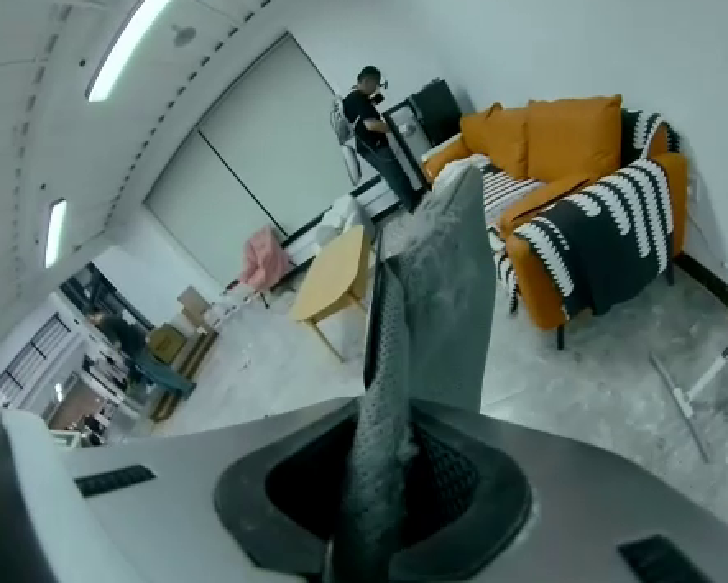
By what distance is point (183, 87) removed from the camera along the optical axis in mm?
2104

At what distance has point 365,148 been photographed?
2.113 metres

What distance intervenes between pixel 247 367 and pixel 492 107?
3084mm

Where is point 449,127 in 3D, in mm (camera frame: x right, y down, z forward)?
(767, -1489, 1924)

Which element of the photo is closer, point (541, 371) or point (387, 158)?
point (541, 371)

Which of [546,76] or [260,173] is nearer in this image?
[546,76]

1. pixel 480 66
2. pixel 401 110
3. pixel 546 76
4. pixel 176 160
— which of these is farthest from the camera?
pixel 176 160

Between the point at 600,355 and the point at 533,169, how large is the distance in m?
0.850

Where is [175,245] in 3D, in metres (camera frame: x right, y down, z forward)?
(-3.197, -0.741, 3.629)

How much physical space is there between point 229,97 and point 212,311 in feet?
11.036

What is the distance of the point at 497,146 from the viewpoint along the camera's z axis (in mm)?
1226

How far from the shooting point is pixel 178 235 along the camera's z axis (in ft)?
11.792

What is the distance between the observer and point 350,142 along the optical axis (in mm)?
2186

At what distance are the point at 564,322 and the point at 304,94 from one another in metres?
3.317

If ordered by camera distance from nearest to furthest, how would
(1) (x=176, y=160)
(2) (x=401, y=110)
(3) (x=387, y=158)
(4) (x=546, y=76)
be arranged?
1. (4) (x=546, y=76)
2. (2) (x=401, y=110)
3. (3) (x=387, y=158)
4. (1) (x=176, y=160)

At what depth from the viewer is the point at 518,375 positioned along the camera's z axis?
2.809 feet

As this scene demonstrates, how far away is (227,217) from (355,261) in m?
2.990

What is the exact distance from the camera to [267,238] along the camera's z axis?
3.323 m

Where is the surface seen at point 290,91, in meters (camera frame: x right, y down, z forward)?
(-0.912, -2.382, 2.421)

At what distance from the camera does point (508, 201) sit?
1.003m

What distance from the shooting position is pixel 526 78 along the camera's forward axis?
0.921 metres

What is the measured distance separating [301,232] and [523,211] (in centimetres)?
324.7

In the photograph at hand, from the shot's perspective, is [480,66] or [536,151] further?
[480,66]
